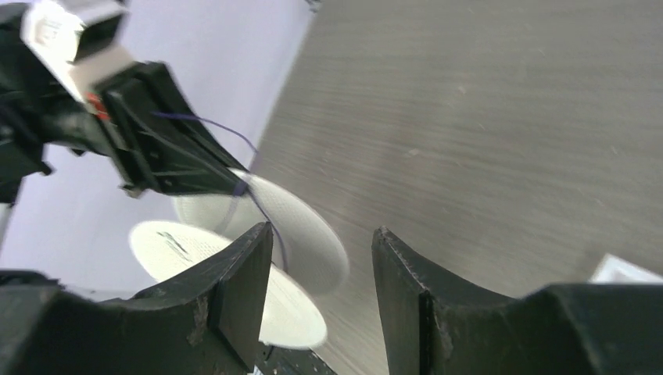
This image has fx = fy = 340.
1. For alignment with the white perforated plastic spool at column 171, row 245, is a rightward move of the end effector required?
no
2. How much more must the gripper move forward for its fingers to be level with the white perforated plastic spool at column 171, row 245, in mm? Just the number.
64
